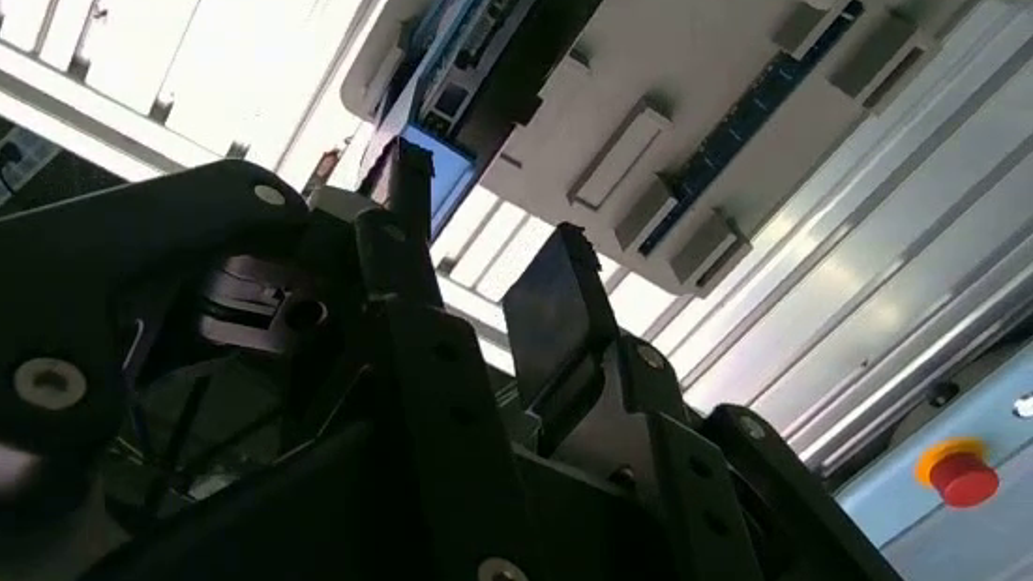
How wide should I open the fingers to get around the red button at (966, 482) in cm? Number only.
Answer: 3
